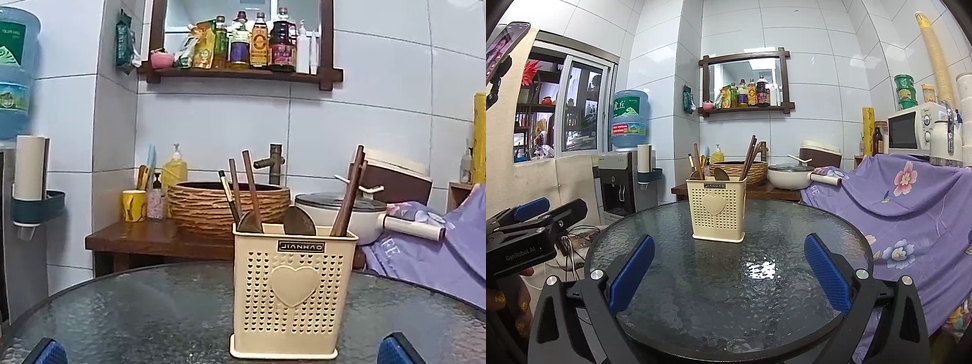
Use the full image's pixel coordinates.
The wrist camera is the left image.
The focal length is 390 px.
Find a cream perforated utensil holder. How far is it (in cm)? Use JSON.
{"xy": [292, 295], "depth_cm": 43.6}
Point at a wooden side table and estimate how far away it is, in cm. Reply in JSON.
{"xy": [155, 240], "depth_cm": 108.6}
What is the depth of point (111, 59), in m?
1.150
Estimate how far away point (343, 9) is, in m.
1.332
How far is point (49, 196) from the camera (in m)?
1.052
